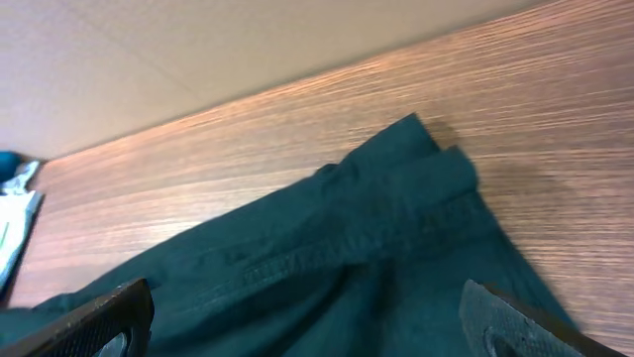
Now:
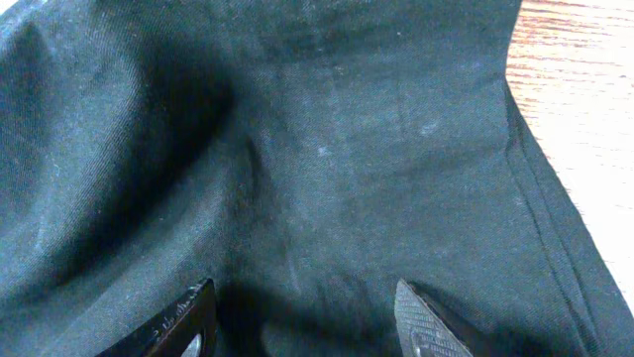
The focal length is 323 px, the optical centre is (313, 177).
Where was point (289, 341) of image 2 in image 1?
out of view
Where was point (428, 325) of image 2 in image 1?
on the gripper
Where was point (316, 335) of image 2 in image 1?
out of view
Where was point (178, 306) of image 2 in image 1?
on the gripper
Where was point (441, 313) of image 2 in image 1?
on the gripper
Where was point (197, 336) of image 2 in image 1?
on the gripper
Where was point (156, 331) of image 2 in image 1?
on the gripper
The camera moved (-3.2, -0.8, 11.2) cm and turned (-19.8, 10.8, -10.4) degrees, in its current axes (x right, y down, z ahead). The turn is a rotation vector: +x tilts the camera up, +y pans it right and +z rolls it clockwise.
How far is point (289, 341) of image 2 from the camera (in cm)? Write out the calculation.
Same point in image 1: out of view, so can't triangulate
Estimated depth ≈ 10.3 cm
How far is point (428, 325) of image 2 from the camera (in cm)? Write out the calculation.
Same point in image 1: it moves with the camera, so can't triangulate
Estimated depth ≈ 7.2 cm
